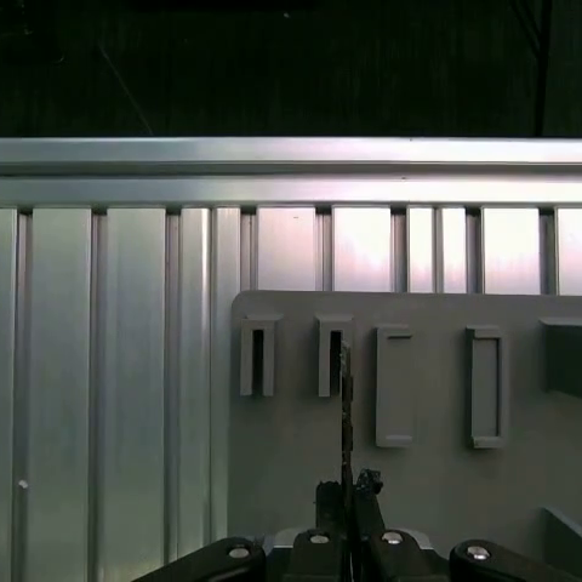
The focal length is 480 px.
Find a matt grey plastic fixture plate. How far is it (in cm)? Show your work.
Pixel: (484, 441)
Edge pixels: (448, 548), (453, 295)
Size in pixels = √((453 − 448)² + (548 − 295)²) = 253 px
Real size ≈ 12.8 cm
Distance from the camera = focal length × real size ÷ size in pixels = 480 × 12.8 ÷ 253 = 24.3 cm
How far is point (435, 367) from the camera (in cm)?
24.1
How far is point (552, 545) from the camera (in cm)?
23.2
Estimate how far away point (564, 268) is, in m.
0.251
